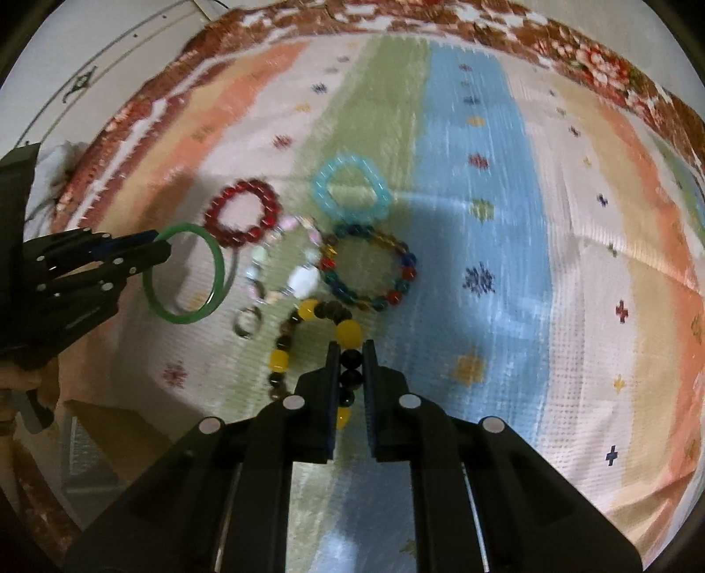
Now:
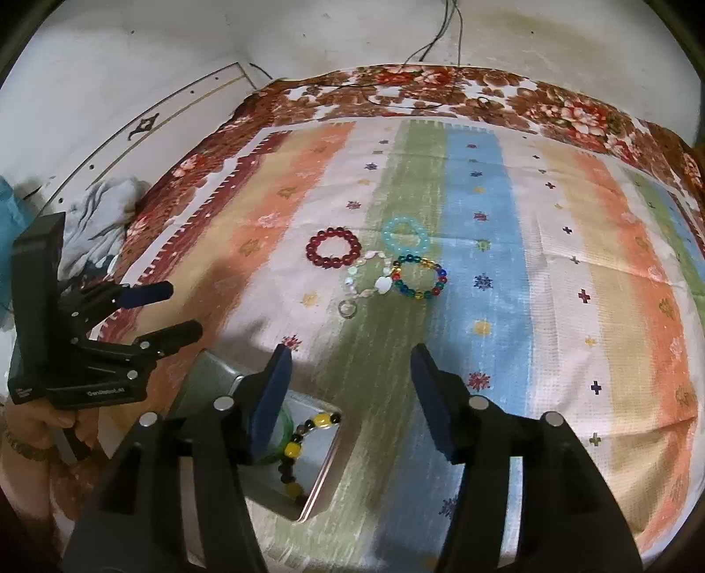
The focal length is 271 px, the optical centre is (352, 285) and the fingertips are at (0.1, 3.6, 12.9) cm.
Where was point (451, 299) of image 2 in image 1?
[421, 311]
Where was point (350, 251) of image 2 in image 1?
[261, 218]
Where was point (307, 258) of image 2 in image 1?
[203, 233]
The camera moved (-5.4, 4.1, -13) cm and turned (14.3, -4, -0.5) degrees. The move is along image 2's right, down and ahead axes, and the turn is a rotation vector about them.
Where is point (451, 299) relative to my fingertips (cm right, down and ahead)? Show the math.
Same point in image 1: (421, 311)
Lens distortion: small
With the camera's turn undone = (421, 311) rotated by (-14.3, 4, 0.5) degrees = (446, 385)
Shift in y = 385 - 299 = 86 px
Pixels from centre = 385 - 285 = 100 px
Depth = (focal length · move down - pixels from centre · move ahead) / shift = (271 · 4.1 - 100 · (-13)) / 86 = (1111.1 - (-1300)) / 86 = 2411.1 / 86 = 28.0 cm
Right of the camera ≈ 10.7 cm
Down from the camera ≈ 1.5 cm
Offset = (right, down, depth) - fingertips = (10.7, 1.5, 28.0) - (0.1, 3.6, 12.9) = (10.6, -2.1, 15.1) cm
Would closing now pinch that exact spot? no
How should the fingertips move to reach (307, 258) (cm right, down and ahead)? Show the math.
Same point in image 1: (203, 233)
Lens distortion: too large to triangulate
Estimated depth ≈ 35.0 cm
Right of the camera = (x - centre x) · depth / focal length = (307 - 352) · 35.0 / 271 = -5.8 cm
Down from the camera = (y - centre y) · depth / focal length = (258 - 285) · 35.0 / 271 = -3.5 cm
Offset = (right, down, depth) - fingertips = (-5.8, -3.5, 35.0) - (0.1, 3.6, 12.9) = (-5.9, -7.1, 22.1) cm
Would closing now pinch that exact spot? no
